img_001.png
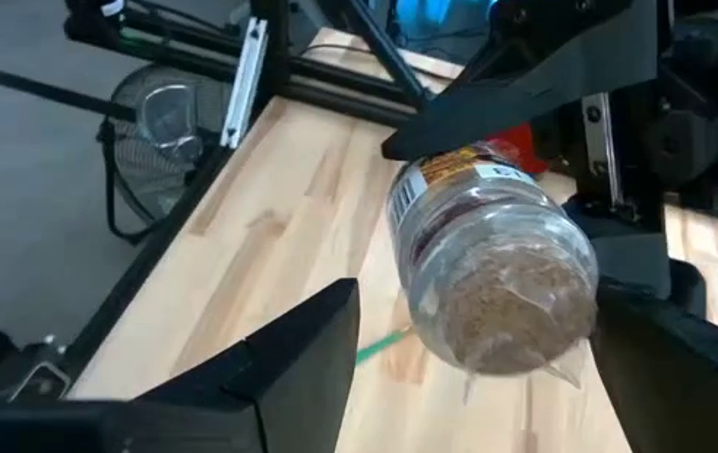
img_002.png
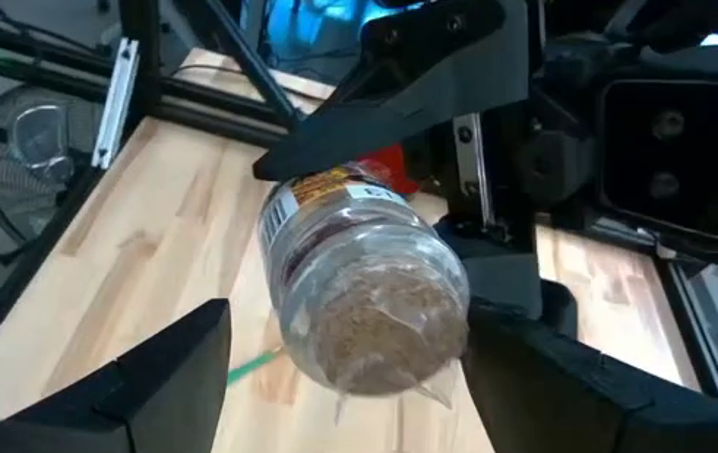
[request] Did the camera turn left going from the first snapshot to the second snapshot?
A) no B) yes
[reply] A) no
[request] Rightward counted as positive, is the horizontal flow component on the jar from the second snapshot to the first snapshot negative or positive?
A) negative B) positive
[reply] B) positive
